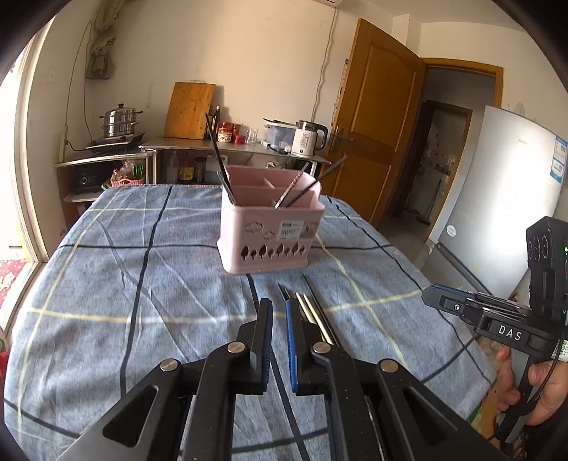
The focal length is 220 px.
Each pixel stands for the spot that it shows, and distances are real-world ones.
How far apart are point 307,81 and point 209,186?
4.804 feet

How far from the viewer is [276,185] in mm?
369

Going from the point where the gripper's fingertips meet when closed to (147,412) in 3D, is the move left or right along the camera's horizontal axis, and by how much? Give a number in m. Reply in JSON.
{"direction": "left", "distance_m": 0.043}

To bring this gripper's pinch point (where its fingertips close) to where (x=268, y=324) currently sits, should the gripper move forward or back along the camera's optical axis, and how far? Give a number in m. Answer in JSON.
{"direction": "back", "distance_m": 0.032}

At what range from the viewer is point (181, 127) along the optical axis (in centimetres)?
127.4

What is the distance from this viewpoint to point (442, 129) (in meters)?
2.413

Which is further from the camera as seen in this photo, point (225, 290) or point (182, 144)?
point (182, 144)

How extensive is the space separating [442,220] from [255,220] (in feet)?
9.662

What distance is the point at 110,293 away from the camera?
8.96 inches

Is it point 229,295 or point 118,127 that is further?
point 118,127

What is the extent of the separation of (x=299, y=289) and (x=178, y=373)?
271mm

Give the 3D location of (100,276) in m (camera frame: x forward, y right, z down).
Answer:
(0.242, -0.270, 0.043)

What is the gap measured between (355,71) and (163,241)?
1.615 meters

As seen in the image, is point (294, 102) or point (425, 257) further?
point (425, 257)

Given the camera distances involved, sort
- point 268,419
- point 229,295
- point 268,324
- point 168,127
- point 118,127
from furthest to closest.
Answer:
point 168,127 > point 118,127 > point 229,295 > point 268,419 > point 268,324

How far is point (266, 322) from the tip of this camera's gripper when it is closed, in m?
0.034

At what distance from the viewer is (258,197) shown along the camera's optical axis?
32.0 cm

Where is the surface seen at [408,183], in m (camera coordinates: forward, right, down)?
(2.897, 1.978, -1.008)

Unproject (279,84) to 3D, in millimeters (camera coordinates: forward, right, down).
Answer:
(1343, -15, -1274)

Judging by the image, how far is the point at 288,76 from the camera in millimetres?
1314

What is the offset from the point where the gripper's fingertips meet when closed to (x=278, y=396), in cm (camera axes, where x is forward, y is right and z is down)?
(5.4, -0.2, 11.6)

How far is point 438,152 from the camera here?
2.751m

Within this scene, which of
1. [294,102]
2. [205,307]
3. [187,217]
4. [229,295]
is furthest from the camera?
[294,102]

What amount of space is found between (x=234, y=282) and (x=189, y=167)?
1.408m

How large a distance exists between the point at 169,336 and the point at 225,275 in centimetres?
12.8

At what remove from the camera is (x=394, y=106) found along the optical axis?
1307mm

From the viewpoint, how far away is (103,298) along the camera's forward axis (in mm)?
216
